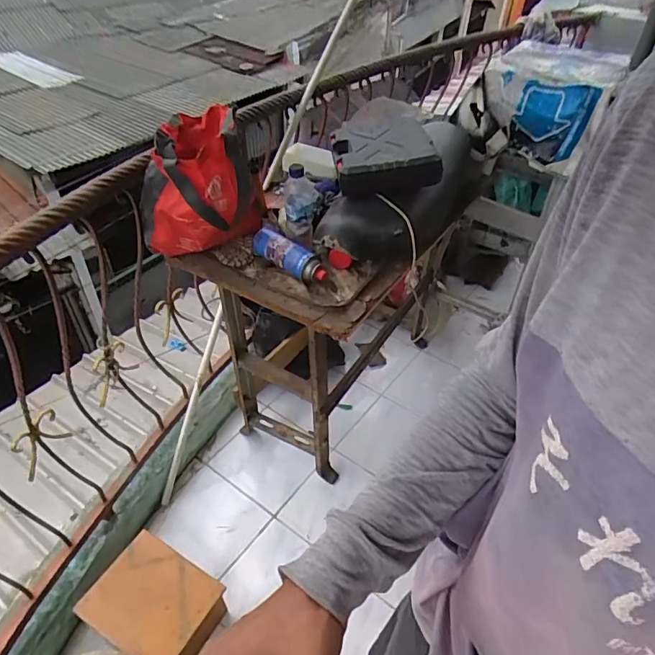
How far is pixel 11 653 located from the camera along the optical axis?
3.504ft

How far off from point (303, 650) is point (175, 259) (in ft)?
3.33

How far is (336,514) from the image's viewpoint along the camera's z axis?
34.9 cm

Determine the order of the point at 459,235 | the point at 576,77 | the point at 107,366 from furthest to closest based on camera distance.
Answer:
the point at 459,235 > the point at 576,77 > the point at 107,366

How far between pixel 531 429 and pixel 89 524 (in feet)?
4.31

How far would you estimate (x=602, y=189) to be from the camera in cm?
21.8

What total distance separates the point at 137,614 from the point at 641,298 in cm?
129.7

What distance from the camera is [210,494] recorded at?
5.007ft

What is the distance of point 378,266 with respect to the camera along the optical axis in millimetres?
1095

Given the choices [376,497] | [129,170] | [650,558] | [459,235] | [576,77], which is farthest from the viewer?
[459,235]

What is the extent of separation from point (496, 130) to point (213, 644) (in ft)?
5.27

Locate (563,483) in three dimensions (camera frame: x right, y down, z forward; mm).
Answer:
(115, 76, 235)

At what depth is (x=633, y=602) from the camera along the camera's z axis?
0.681ft

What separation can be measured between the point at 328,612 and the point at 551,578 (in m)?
0.14

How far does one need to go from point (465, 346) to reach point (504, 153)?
32.29 inches

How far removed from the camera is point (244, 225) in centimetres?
116.3

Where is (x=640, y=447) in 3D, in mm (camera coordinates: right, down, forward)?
(126, 48, 195)

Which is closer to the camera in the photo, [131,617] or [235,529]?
[131,617]

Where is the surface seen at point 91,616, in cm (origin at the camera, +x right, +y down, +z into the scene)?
(-55.5, 67.8, 111.0)

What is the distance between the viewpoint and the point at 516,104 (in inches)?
59.02

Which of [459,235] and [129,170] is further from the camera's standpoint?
[459,235]

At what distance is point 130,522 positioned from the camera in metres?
1.34
